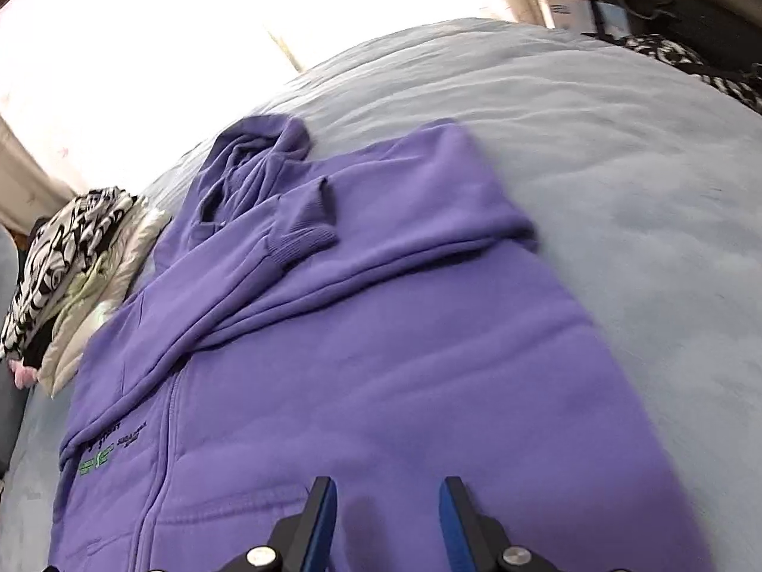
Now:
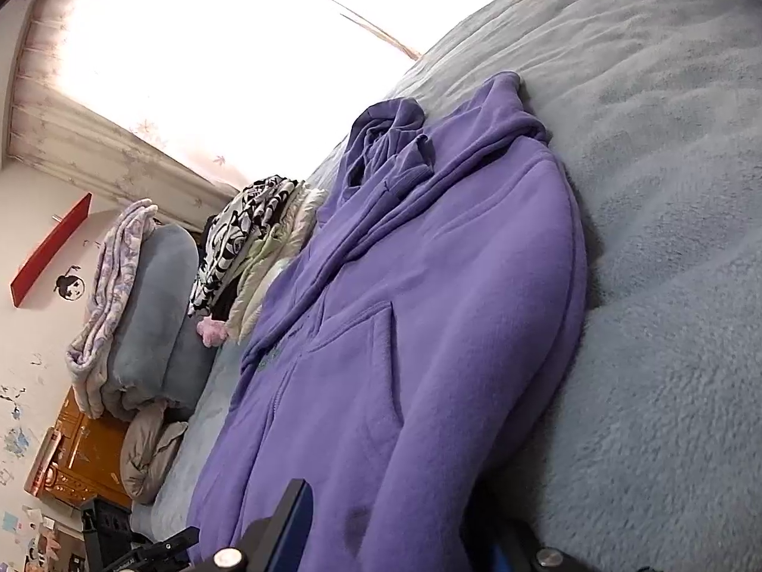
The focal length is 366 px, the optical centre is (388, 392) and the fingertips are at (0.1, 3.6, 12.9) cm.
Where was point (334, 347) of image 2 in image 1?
[215, 535]
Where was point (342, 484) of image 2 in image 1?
out of view
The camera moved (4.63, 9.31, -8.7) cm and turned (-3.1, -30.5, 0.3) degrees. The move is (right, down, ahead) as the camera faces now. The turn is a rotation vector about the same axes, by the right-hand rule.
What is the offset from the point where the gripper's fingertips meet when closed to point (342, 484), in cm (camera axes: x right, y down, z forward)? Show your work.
Same point in image 1: out of view, so can't triangulate
Estimated depth ≈ 14.3 cm
Right of the camera = (x - centre x) · depth / focal length = (342 - 388) · 14.3 / 366 = -1.8 cm
Down from the camera = (y - centre y) · depth / focal length = (484 - 392) · 14.3 / 366 = 3.6 cm
From the fingertips = (right, down, depth) - fingertips = (-1.8, 3.6, 14.3) - (0.1, 3.6, 12.9) = (-1.9, 0.0, 1.4) cm
Is that point where the fingertips would close? maybe
